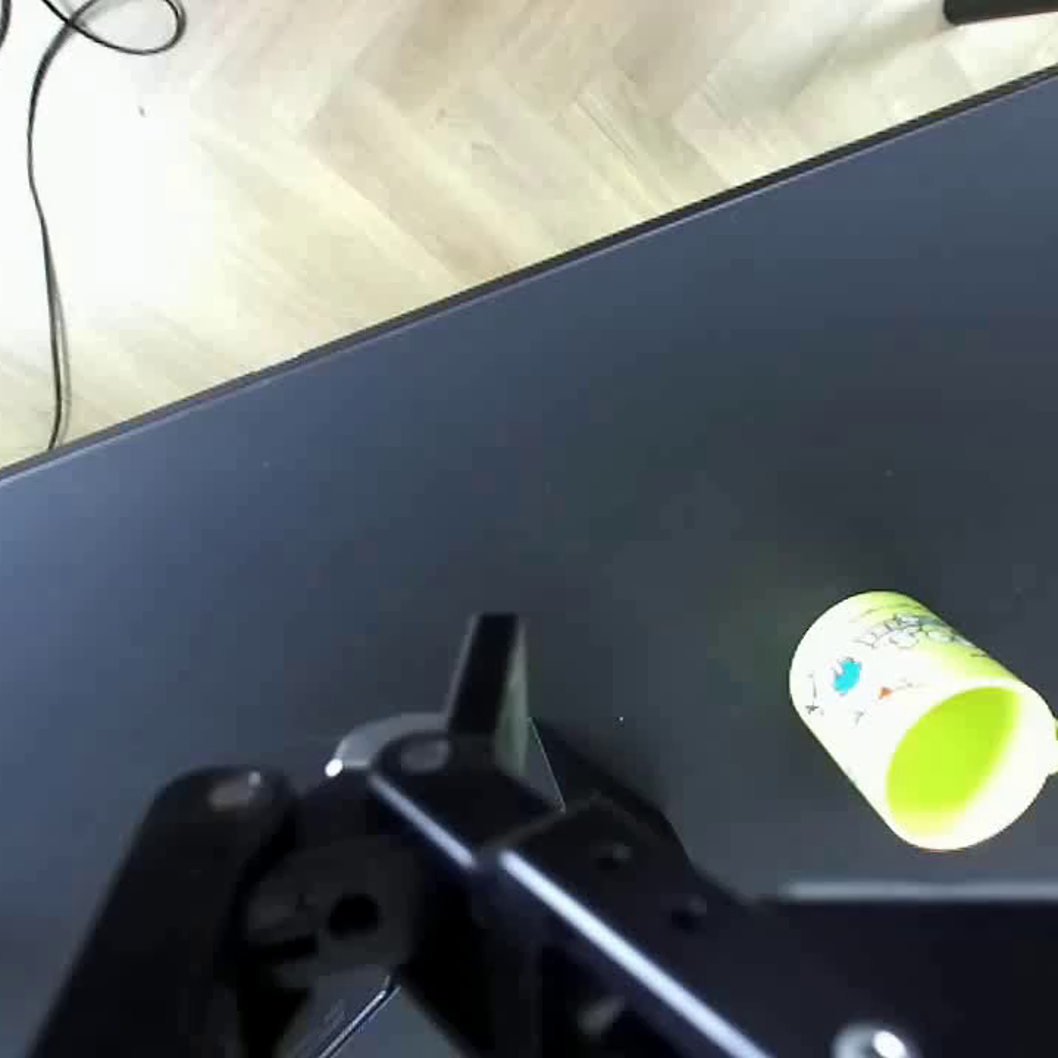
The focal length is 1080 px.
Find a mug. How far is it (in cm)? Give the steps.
Pixel: (872, 685)
Edge pixels: (810, 627), (1021, 812)
Size in pixels = √((1021 - 810)² + (812 - 627)²) = 281 px
Real size ≈ 12.7 cm
Distance = focal length × real size / size in pixels = 1080 × 12.7 / 281 = 48.8 cm
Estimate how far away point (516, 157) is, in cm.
118.2
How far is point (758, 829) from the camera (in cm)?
57.8
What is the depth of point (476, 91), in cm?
114.5
